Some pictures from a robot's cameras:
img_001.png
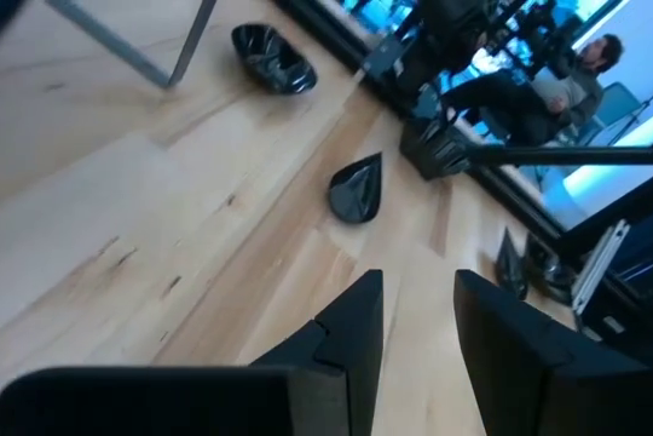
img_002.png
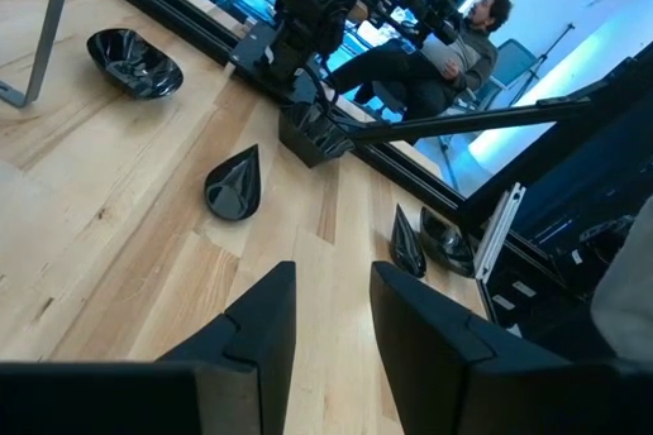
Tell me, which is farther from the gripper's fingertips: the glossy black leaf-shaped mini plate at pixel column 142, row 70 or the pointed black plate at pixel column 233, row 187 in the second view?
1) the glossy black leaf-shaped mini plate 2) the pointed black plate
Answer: 1
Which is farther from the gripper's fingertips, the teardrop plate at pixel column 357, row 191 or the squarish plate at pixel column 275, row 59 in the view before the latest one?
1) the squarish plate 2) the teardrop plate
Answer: 1
